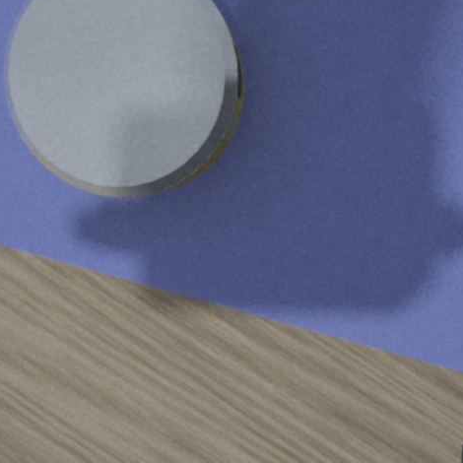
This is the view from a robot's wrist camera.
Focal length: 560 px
The lateral offset of the can from the gripper fingertips is 4.1 cm to the left.
In the end effector frame, the vertical misalignment between the approach axis and the can is 8.1 cm up.
The distance from the fingertips to the spot at pixel [386, 28] is 17.6 cm.
The lateral move that lines the hand up with the spot at pixel [297, 282] is 2.1 cm to the right.
